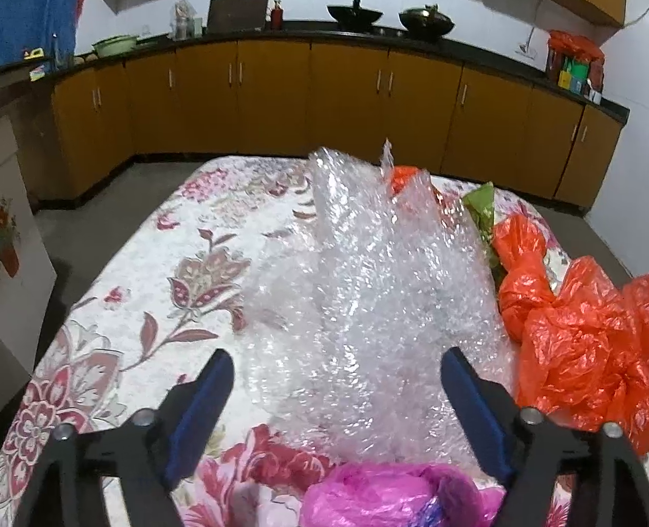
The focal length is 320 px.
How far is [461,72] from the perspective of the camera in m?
1.244

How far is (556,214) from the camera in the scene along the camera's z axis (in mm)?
1573

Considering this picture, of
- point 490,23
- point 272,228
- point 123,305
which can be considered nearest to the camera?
point 123,305

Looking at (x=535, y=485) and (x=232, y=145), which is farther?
(x=232, y=145)

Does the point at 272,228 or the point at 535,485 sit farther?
the point at 272,228

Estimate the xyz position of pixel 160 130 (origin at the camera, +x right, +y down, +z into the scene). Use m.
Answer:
(-0.983, -0.797, 1.580)

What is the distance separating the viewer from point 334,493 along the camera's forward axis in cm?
11.2

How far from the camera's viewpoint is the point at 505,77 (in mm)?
1203

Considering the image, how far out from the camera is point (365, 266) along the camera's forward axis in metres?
0.168

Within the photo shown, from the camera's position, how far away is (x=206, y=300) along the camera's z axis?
0.808ft

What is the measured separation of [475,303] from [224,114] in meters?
1.703

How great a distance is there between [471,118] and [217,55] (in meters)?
1.359

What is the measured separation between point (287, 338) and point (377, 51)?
4.943 ft

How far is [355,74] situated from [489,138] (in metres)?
0.779

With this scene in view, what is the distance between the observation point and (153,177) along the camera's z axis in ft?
5.154

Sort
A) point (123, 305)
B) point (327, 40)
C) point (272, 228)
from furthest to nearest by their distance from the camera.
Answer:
point (327, 40) > point (272, 228) > point (123, 305)

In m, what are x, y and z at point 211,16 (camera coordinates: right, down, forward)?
(-0.772, -1.643, 1.518)

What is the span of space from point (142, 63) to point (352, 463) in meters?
2.028

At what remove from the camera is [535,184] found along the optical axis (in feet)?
5.046

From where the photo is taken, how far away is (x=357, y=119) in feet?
4.872

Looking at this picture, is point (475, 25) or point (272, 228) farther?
point (475, 25)

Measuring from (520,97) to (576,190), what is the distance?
74.7cm

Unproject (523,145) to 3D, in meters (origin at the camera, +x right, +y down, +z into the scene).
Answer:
(1.095, -0.668, 1.413)
